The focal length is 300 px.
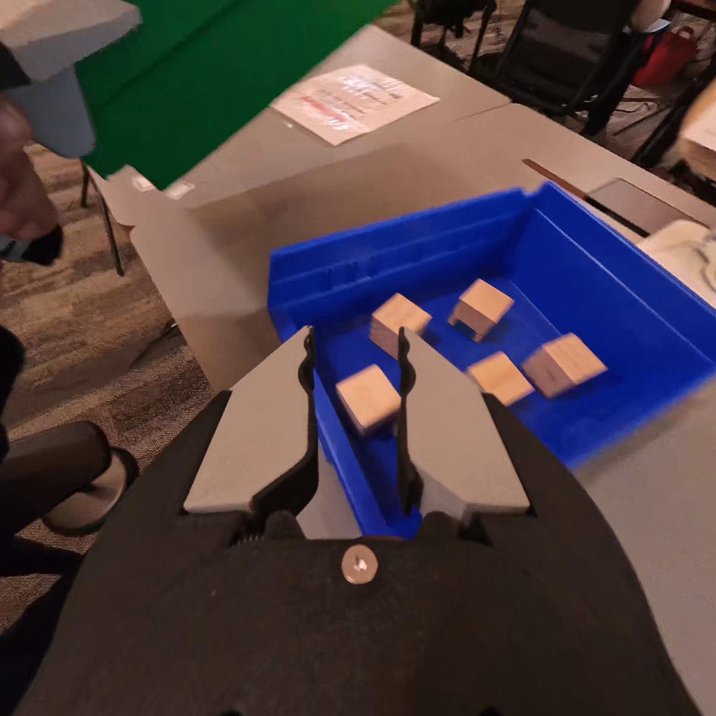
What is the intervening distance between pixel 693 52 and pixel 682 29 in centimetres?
21.2

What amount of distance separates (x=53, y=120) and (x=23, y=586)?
119.9cm

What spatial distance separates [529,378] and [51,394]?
1.42m

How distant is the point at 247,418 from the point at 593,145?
769 millimetres

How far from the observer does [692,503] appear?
0.25 m

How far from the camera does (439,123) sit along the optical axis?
0.55 m

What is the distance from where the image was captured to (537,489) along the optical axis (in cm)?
6.6

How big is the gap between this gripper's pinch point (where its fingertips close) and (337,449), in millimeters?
94

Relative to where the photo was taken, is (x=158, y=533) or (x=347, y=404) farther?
(x=347, y=404)

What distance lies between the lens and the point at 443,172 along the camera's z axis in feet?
1.55

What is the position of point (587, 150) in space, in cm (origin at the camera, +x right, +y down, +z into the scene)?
(41.1, -37.2, 53.7)

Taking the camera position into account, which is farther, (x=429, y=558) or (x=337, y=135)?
(x=337, y=135)

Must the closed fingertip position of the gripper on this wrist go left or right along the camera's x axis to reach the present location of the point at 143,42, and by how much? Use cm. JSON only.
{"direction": "left", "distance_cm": 10.7}

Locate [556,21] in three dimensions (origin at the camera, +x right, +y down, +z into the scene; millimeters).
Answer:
(891, -1510, 1347)

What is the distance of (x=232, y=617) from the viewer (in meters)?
0.04

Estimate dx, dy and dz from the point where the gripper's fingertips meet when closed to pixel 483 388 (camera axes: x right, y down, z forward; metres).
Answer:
(0.103, 0.040, 0.093)

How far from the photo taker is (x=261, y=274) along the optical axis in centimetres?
34.5

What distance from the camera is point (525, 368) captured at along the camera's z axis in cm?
29.6

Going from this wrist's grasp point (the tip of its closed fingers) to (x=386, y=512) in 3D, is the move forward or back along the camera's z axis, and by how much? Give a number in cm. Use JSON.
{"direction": "forward", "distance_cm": 8.0}

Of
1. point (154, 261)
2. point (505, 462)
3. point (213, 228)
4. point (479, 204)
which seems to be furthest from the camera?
point (213, 228)

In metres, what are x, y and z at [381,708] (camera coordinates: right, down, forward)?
(0.003, 0.043, 0.037)

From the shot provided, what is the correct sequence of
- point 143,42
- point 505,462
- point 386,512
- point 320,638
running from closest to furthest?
point 320,638 → point 505,462 → point 143,42 → point 386,512

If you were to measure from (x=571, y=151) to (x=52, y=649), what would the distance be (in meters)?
0.76

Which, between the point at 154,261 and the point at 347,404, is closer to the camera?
the point at 347,404

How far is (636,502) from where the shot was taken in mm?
248

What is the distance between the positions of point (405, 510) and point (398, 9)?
198.99 inches

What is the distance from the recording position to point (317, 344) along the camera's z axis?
0.30 m
